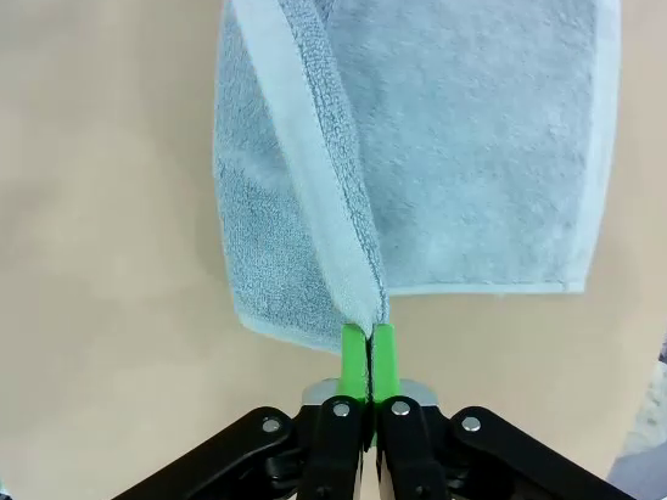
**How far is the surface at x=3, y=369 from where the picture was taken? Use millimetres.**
I'd estimate 250 millimetres.

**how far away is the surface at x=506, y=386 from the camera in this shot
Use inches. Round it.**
Somewhere near 11 inches.

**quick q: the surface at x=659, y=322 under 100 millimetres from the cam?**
No

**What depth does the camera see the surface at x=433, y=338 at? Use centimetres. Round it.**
The camera is 26 centimetres from the surface at x=433, y=338.

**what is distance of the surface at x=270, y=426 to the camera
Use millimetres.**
99 millimetres, roughly.

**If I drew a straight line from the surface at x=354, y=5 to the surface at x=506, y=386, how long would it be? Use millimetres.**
My estimate is 256 millimetres.

